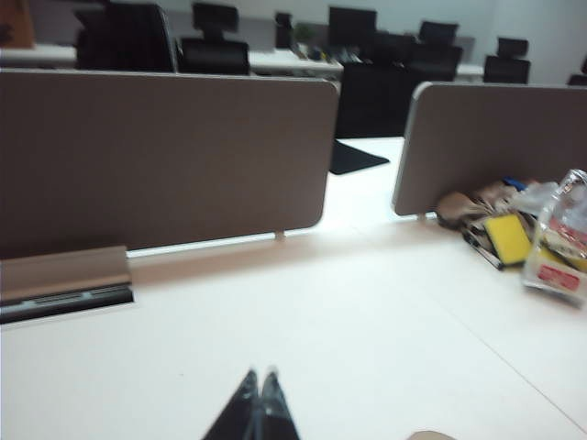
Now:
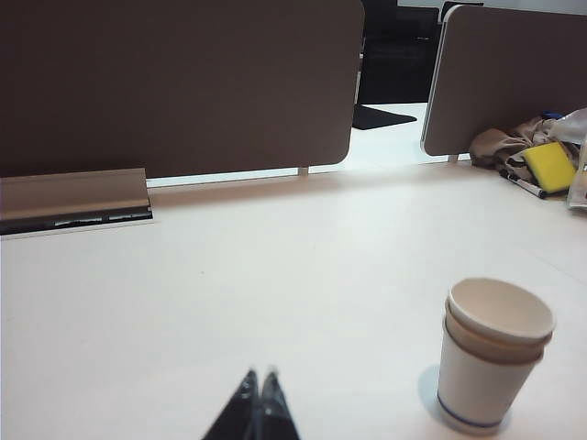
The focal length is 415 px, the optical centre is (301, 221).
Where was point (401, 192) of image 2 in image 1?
[371, 260]
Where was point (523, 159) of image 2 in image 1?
[484, 229]
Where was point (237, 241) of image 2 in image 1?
[214, 330]
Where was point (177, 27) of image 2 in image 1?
[160, 117]
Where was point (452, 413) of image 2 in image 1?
out of view
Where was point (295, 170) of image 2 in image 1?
[272, 235]
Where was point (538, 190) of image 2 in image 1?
[497, 261]
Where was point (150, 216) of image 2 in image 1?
[130, 297]
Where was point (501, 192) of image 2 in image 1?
[462, 261]
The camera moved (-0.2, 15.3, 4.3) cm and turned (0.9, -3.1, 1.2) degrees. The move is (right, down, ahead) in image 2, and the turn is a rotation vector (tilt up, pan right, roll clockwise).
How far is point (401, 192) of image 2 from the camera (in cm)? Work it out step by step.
In image 1: (371, 260)
Lens distortion: small
Corrected for the turn = (371, 260) rotated by (-0.9, 3.1, -1.2) degrees = (395, 265)
Shift in y = 265 - 192 = 73 px
Pixels from centre = 265 - 221 = 44 px
Depth = (focal length × move down - pixels from centre × move ahead) / shift = (415 × 15.3 - 44 × 4.3) / 73 = (6349.5 - 189.2) / 73 = 6160.3 / 73 = 84.4 cm
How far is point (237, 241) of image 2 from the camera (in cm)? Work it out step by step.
In image 1: (214, 330)
Lens distortion: small
Corrected for the turn = (214, 330) rotated by (-0.9, 3.1, -1.2) degrees = (239, 337)
Shift in y = 337 - 241 = 96 px
Pixels from centre = 337 - 221 = 116 px
Depth = (focal length × move down - pixels from centre × move ahead) / shift = (415 × 15.3 - 116 × 4.3) / 96 = (6349.5 - 498.8) / 96 = 5850.7 / 96 = 60.9 cm
